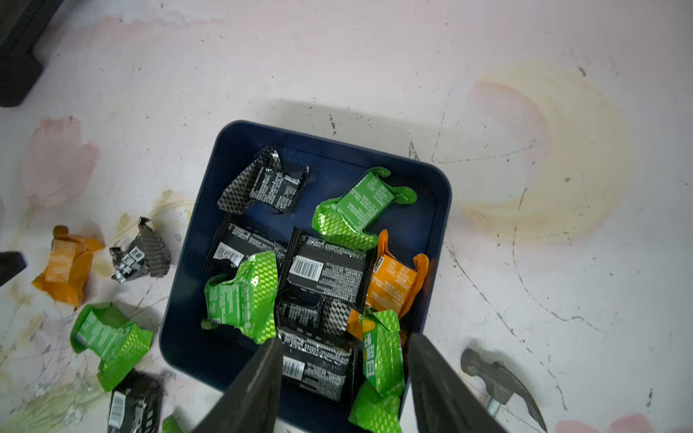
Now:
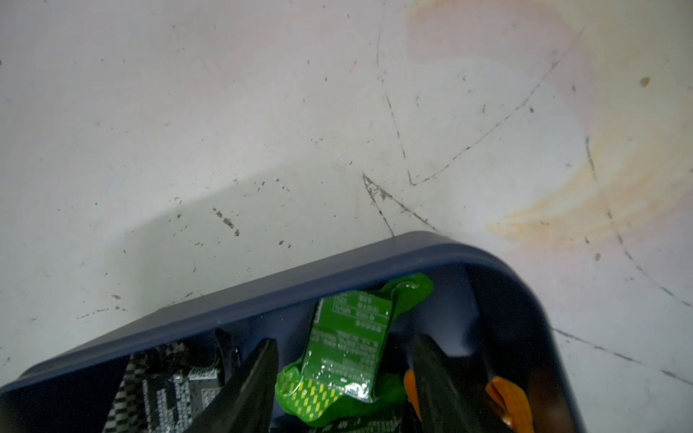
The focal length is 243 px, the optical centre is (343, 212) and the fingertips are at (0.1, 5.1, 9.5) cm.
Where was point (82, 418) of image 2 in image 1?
[234, 163]
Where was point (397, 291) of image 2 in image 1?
[399, 195]
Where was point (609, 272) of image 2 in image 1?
[499, 255]
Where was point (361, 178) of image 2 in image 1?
[409, 143]
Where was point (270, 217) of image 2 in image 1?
[355, 134]
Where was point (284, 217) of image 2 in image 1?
[362, 139]
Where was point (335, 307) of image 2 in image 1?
[368, 184]
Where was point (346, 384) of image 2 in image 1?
[354, 219]
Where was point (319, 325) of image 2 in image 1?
[357, 188]
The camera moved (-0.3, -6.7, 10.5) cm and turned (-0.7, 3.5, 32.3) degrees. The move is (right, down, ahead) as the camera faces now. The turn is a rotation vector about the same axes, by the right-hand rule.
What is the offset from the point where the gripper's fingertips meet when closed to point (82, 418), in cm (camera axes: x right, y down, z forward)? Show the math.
In image 1: (234, 163)
Lens distortion: small, but non-square pixels can throw off triangulation
Estimated depth ≈ 10.8 cm
Right of the camera ≈ -11.6 cm
Down from the camera ≈ 8.5 cm
From the fingertips = (right, down, depth) − fingertips = (-11.6, 8.5, 10.8) − (0.1, 5.1, 9.5) = (-11.7, 3.4, 1.3) cm
Would the fingertips close on that exact spot? no
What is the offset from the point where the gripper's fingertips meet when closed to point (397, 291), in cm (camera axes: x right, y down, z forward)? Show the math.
In image 1: (399, 195)
Lens distortion: small
With the camera's turn undone = (399, 195) rotated by (0.7, -3.5, -32.3) degrees = (366, 169)
Parallax in y = 169 − 291 = -122 px
Pixels from centre = 169 − 212 = -43 px
Depth = (focal length × move down − pixels from centre × move ahead) ÷ parallax = (243 × (-6.7) − (-43) × 10.5) ÷ (-122) = (-1628.1 − (-451.5)) ÷ (-122) = -1176.6 ÷ (-122) = 9.6 cm
Right of the camera ≈ 2.2 cm
Down from the camera ≈ 2.9 cm
From the fingertips = (right, down, depth) − fingertips = (2.2, 2.9, 9.6) − (0.1, 5.1, 9.5) = (2.1, -2.2, 0.1) cm
Would the fingertips close on that exact spot? no
